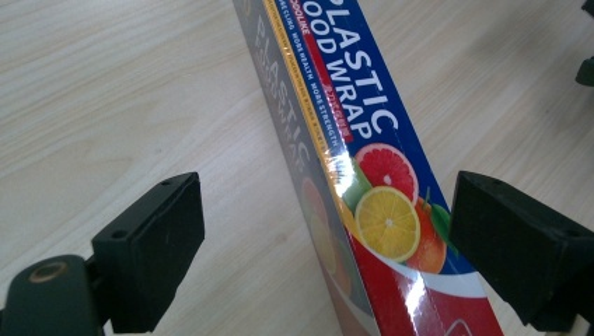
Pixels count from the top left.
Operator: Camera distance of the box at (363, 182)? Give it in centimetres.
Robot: 13.1 cm
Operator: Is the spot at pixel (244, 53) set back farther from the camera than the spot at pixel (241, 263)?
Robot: yes
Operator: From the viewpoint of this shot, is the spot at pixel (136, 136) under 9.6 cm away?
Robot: no
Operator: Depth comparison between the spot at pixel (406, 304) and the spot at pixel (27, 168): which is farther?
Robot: the spot at pixel (27, 168)
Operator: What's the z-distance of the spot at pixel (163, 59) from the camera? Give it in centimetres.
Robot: 18.7 cm
